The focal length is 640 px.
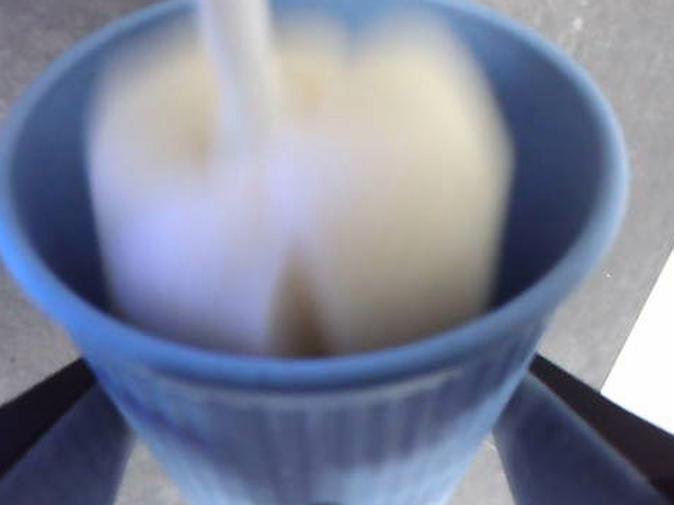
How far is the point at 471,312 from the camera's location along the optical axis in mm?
117

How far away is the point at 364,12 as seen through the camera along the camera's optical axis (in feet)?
0.356

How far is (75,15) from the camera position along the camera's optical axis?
175mm

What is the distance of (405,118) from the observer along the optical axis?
0.118 m

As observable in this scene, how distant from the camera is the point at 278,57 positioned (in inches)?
4.56

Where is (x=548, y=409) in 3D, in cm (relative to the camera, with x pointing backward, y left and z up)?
(-9.2, -2.9, -2.2)

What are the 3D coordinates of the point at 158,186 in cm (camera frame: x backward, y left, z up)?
(-11.2, 3.1, 1.2)

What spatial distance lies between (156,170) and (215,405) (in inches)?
2.20

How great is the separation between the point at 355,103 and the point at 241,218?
30mm

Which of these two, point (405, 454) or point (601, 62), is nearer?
point (405, 454)

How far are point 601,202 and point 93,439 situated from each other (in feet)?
0.244

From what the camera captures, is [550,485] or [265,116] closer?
[550,485]

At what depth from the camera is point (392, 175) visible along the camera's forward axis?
0.397 feet

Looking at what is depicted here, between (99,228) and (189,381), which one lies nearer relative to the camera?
(189,381)

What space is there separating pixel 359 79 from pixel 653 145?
0.471m

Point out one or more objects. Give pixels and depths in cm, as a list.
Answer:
- cup (318,422): 6.9 cm

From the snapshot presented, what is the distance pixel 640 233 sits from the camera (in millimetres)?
603

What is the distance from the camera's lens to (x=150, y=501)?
5.5cm
